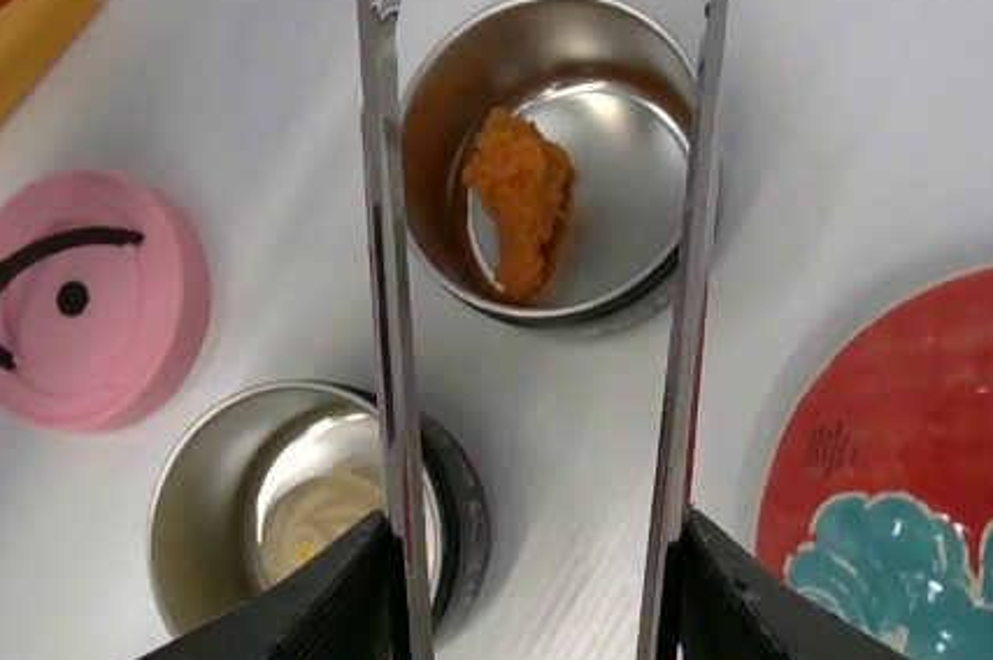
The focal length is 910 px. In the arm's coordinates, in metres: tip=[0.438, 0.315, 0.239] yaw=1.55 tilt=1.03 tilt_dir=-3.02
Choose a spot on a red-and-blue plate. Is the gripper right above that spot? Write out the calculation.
Red-and-blue plate: pixel (929, 440)
Going straight down, the gripper lands at: (666, 528)
Offset right in the picture ≈ 0.096 m
Offset up in the picture ≈ 0.032 m
Picture right, in the arm's axes = (cos(yaw), sin(yaw)) = (cos(1.55), sin(1.55)) = (0.021, 1.000)
Picture up, in the arm's axes = (-sin(yaw), cos(yaw)) = (-1.000, 0.021)
Move = offset right · picture right + offset up · picture up = 0.096 · (0.021, 1.000) + 0.032 · (-1.000, 0.021) = (-0.030, 0.097) m
Target = tip + move = (0.438, 0.315) + (-0.030, 0.097) = (0.408, 0.412) m
Length of the move = √((-0.030)² + 0.097²) = 0.102 m
Lined up (within 0.02 m)? 0.102 ≥ 0.02, so no
